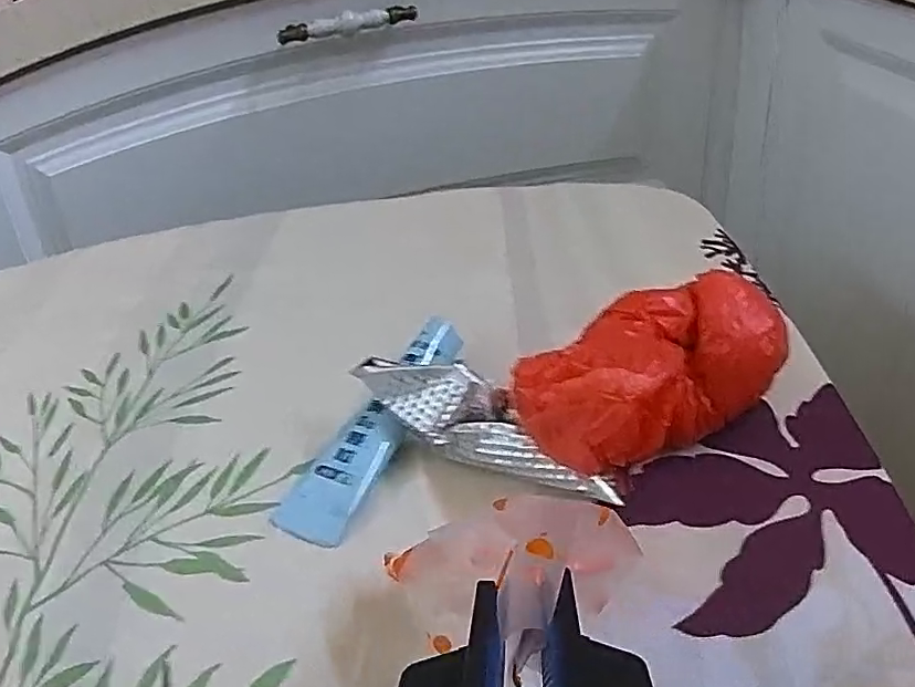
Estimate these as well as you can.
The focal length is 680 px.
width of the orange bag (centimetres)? about 4.6 cm
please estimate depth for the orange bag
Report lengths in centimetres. about 16.6 cm
